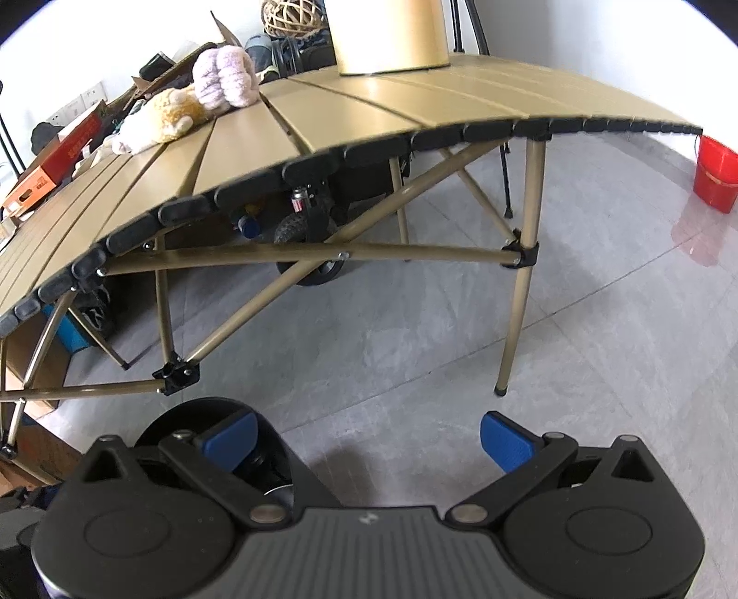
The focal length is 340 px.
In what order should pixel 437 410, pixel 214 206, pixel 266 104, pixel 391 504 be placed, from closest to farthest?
1. pixel 214 206
2. pixel 266 104
3. pixel 391 504
4. pixel 437 410

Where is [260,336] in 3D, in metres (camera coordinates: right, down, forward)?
(-0.257, 0.010, 0.769)

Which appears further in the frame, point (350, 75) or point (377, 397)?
point (377, 397)

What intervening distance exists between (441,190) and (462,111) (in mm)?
1005

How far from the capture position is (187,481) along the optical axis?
0.067 meters

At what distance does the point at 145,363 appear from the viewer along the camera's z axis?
2.549 ft

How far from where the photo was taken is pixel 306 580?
1.56 inches

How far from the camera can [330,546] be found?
0.157 feet

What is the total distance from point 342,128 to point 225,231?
3.714 ft

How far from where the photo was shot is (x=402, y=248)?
29.3 centimetres

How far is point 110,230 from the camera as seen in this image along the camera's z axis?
129mm

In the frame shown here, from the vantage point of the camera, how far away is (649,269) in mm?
715

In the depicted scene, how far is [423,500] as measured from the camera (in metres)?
0.487

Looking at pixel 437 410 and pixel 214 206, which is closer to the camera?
pixel 214 206

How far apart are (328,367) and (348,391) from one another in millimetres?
74

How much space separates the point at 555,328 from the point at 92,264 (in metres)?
0.748

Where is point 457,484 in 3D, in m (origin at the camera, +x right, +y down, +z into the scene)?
(0.137, 0.241, 0.495)

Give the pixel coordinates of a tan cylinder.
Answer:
(392,36)
